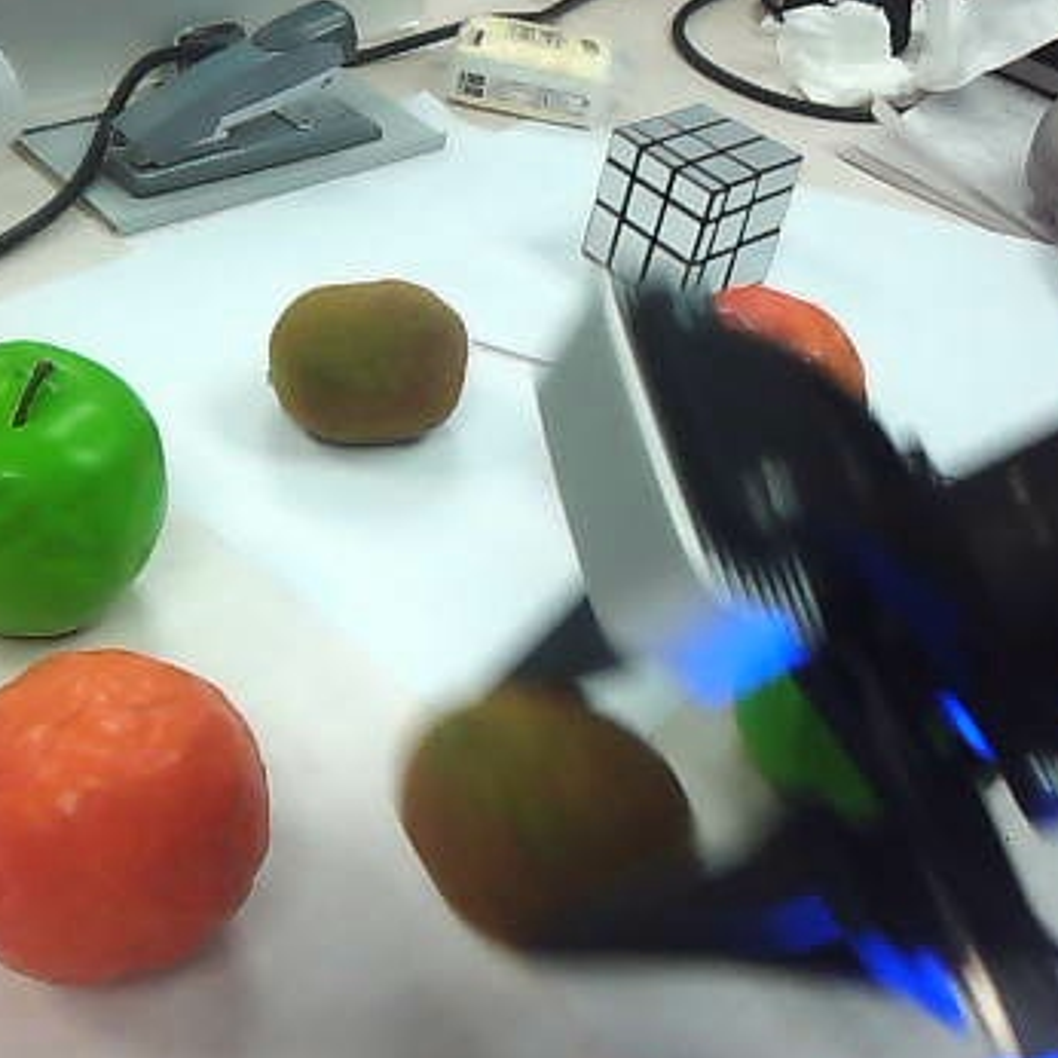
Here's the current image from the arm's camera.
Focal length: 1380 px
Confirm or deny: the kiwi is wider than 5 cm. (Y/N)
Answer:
Y
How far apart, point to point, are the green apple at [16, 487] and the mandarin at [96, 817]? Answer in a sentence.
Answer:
The mandarin lies at a distance from the green apple of about 11.2 cm.
